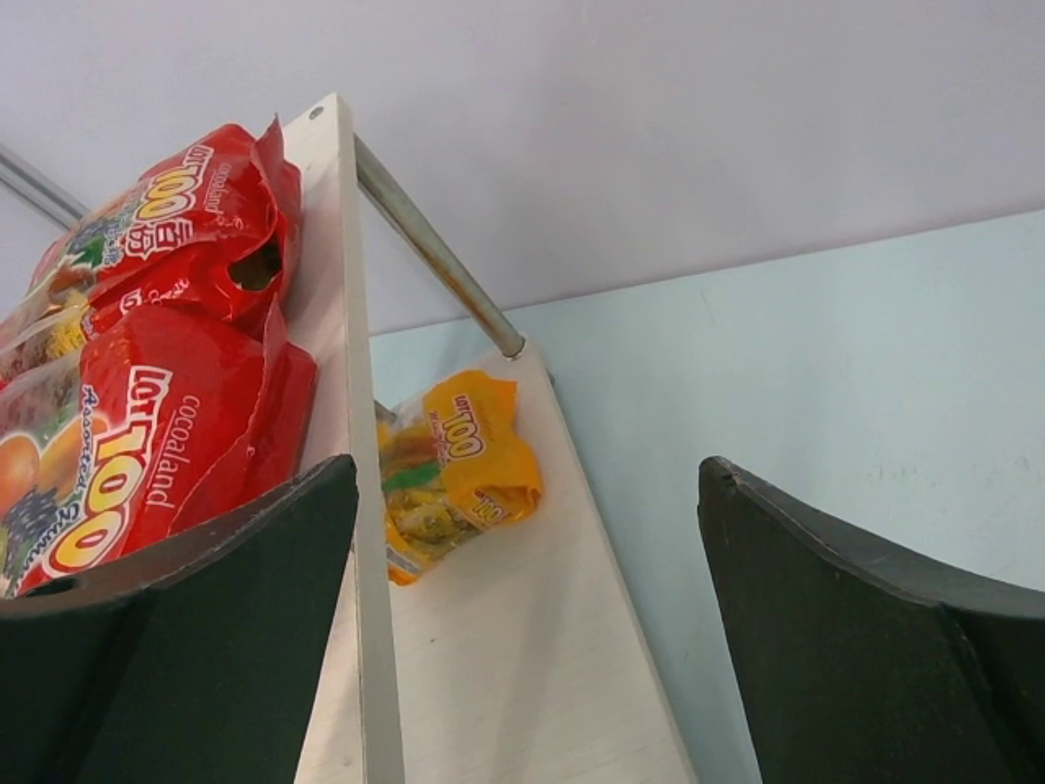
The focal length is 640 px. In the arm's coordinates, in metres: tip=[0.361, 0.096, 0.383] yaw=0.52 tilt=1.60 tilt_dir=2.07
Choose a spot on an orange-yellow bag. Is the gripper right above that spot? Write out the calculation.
Orange-yellow bag: at (459, 472)
Spot straight below the gripper: (819, 765)
Error right in the picture ≈ -0.187 m
Error up in the picture ≈ 0.196 m
Picture right, in the arm's axes = (cos(yaw), sin(yaw)) = (cos(0.52), sin(0.52)) = (0.868, 0.497)
Picture up, in the arm's axes = (-sin(yaw), cos(yaw)) = (-0.497, 0.868)
Move = error right × picture right + error up × picture up = -0.187 × (0.868, 0.497) + 0.196 × (-0.497, 0.868) = (-0.260, 0.077) m
Goal = tip + move = (0.361, 0.096) + (-0.260, 0.077) = (0.101, 0.173) m
Distance to move = √((-0.260)² + 0.077²) = 0.271 m
Lined up (within 0.02 m)? 0.271 ≥ 0.02, so no
